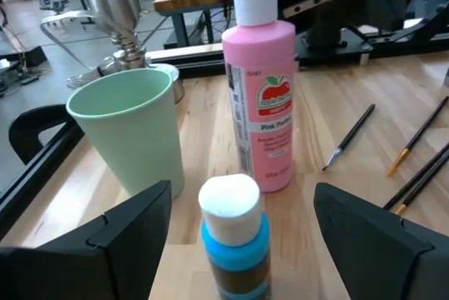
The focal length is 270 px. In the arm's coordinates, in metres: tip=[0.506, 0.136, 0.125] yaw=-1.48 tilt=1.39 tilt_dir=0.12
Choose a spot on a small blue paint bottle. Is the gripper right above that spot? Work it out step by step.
Small blue paint bottle: pixel (233, 237)
Spot straight below the gripper: (248, 213)
Gap right in the image ≈ -0.008 m
Gap up in the image ≈ -0.002 m
Image right, in the arm's axes = (cos(yaw), sin(yaw)) = (cos(-1.48), sin(-1.48)) = (0.091, -0.996)
Image up, in the arm's axes = (-sin(yaw), cos(yaw)) = (0.996, 0.091)
Move = gap right · image right + gap up · image up = -0.008 · (0.091, -0.996) + (-0.002) · (0.996, 0.091) = (-0.003, 0.008) m
New position = tip + move = (0.506, 0.136) + (-0.003, 0.008) = (0.503, 0.144) m
Length of the move = √((-0.003)² + 0.008²) = 0.009 m
Lined up (within 0.02 m)? 0.009 < 0.02, so yes
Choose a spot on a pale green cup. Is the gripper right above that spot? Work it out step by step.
Pale green cup: pixel (130, 132)
Spot straight below the gripper: (248, 213)
Gap right in the image ≈ -0.075 m
Gap up in the image ≈ 0.088 m
Image right, in the arm's axes = (cos(yaw), sin(yaw)) = (cos(-1.48), sin(-1.48)) = (0.091, -0.996)
Image up, in the arm's axes = (-sin(yaw), cos(yaw)) = (0.996, 0.091)
Move = gap right · image right + gap up · image up = -0.075 · (0.091, -0.996) + 0.088 · (0.996, 0.091) = (0.081, 0.083) m
New position = tip + move = (0.506, 0.136) + (0.081, 0.083) = (0.587, 0.219) m
Length of the move = √(0.081² + 0.083²) = 0.116 m
Lined up (within 0.02 m)? 0.116 ≥ 0.02, so no
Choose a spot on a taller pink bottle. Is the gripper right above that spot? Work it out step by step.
Taller pink bottle: pixel (263, 99)
Spot straight below the gripper: (248, 213)
Gap right in the image ≈ 0.021 m
Gap up in the image ≈ 0.096 m
Image right, in the arm's axes = (cos(yaw), sin(yaw)) = (cos(-1.48), sin(-1.48)) = (0.091, -0.996)
Image up, in the arm's axes = (-sin(yaw), cos(yaw)) = (0.996, 0.091)
Move = gap right · image right + gap up · image up = 0.021 · (0.091, -0.996) + 0.096 · (0.996, 0.091) = (0.098, -0.012) m
New position = tip + move = (0.506, 0.136) + (0.098, -0.012) = (0.604, 0.124) m
Length of the move = √(0.098² + (-0.012)²) = 0.099 m
Lined up (within 0.02 m)? 0.099 ≥ 0.02, so no
